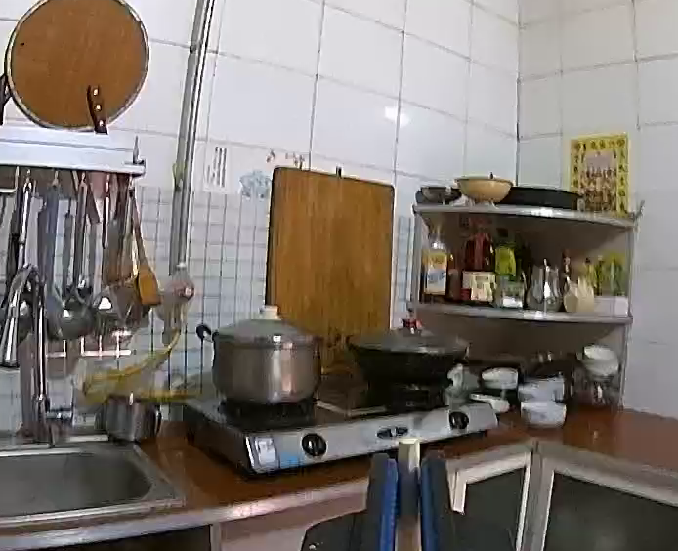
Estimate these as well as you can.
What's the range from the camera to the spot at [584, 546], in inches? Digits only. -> 54.1
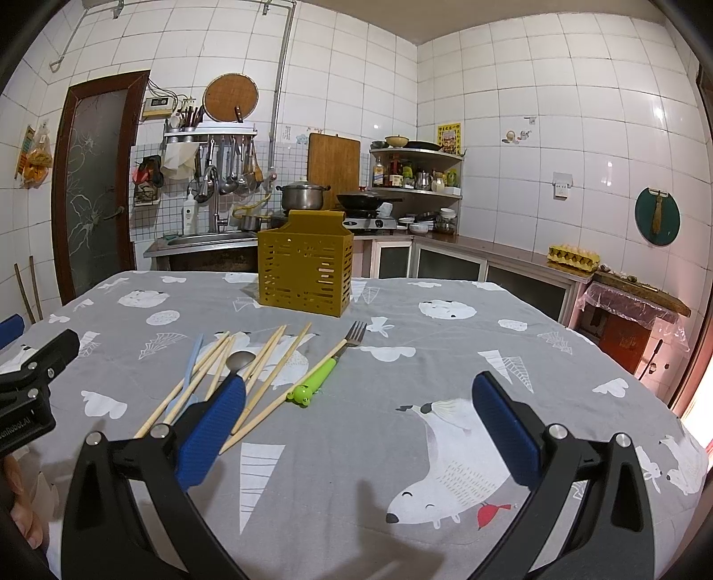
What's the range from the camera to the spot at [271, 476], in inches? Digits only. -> 6.2
